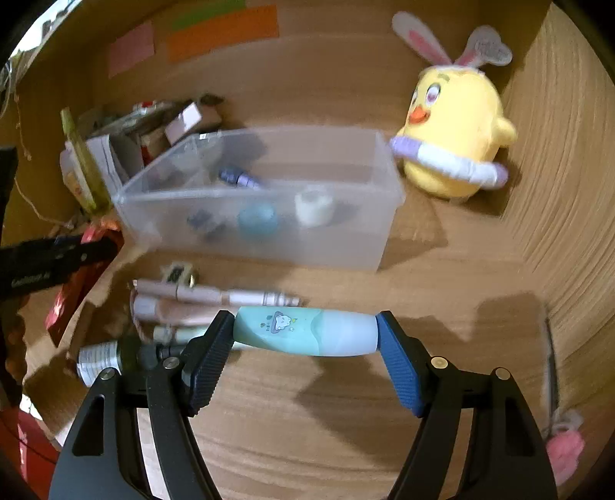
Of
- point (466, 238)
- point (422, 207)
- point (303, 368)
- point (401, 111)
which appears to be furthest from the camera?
point (401, 111)

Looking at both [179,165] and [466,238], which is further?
[179,165]

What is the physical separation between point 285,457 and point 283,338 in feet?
0.253

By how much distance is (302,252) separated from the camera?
0.632 ft

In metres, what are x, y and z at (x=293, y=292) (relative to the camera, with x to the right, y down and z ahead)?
(-0.007, 0.029, 0.185)

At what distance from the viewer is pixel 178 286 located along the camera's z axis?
0.163 metres

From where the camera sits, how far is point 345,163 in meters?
0.282

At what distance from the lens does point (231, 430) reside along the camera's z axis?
11.1 centimetres

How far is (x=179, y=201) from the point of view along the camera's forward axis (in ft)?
0.556

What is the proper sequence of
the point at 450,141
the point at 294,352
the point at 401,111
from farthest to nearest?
the point at 401,111, the point at 450,141, the point at 294,352

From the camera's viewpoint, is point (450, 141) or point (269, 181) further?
point (269, 181)

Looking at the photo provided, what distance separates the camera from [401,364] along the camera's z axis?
0.258ft

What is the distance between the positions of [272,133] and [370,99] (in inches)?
6.86

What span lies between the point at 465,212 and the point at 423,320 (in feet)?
0.587

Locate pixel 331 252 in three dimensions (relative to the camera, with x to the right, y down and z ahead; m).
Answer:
(0.023, -0.002, 0.187)

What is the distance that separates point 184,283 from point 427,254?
0.715 feet

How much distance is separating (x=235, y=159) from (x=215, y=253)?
0.156m

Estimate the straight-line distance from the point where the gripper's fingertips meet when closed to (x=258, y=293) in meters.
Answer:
0.053

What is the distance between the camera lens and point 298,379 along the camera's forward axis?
5.33 inches

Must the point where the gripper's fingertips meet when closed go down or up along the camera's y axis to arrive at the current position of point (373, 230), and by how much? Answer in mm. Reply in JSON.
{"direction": "up", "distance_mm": 54}

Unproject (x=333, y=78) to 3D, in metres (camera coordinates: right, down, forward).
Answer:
(0.046, -0.271, 0.289)

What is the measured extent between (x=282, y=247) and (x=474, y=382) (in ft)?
0.535

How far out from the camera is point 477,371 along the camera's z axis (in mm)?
120

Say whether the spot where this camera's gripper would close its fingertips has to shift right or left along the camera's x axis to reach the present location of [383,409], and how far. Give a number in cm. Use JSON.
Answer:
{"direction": "right", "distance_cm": 4.8}

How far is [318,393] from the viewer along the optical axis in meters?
0.128

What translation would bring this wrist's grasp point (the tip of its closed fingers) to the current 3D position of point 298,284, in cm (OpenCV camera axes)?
(-0.5, -1.4, 6.1)

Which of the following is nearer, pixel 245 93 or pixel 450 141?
pixel 450 141
